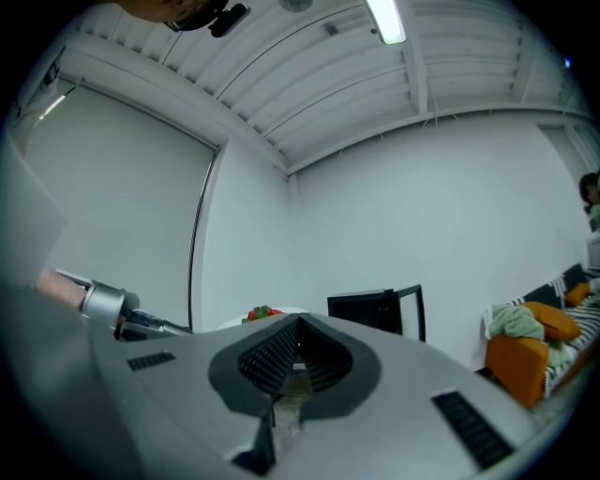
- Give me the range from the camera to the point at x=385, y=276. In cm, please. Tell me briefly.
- The camera is separated from the point at x=385, y=276 by 116.7 cm.
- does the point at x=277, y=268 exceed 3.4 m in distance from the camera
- No
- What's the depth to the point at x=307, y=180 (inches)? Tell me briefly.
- From the lens, the point at x=307, y=180 is about 74.7 in away.
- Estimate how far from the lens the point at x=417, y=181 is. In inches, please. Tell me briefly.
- The camera sees the point at x=417, y=181 at a depth of 44.9 in.
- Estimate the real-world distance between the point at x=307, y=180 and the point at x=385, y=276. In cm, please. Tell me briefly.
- The distance separating the point at x=307, y=180 and the point at x=385, y=276 is roughly 154.6 cm.
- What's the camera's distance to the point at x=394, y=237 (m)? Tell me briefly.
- In this image, the depth of the point at x=394, y=237 is roughly 1.194 m.
